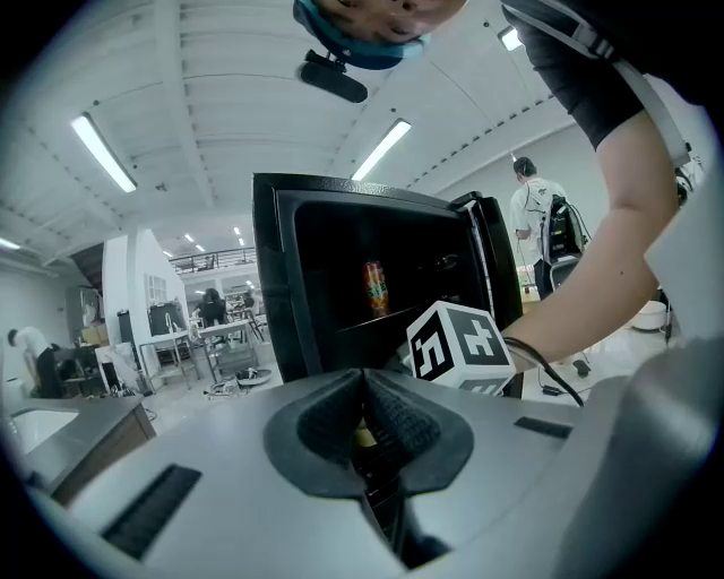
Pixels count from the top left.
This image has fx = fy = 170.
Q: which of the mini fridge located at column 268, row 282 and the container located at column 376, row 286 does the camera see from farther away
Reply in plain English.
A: As for the mini fridge located at column 268, row 282 and the container located at column 376, row 286, the farther away is the container.
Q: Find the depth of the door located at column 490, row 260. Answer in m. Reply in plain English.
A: The camera sees the door located at column 490, row 260 at a depth of 0.339 meters.
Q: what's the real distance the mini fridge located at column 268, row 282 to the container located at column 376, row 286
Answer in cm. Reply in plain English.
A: The 3D distance between the mini fridge located at column 268, row 282 and the container located at column 376, row 286 comes to 32.1 centimeters.
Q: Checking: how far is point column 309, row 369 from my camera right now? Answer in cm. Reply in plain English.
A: Point column 309, row 369 sits 15.2 centimeters from the camera.
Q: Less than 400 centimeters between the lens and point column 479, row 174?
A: Yep
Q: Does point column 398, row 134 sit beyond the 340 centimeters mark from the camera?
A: Nope
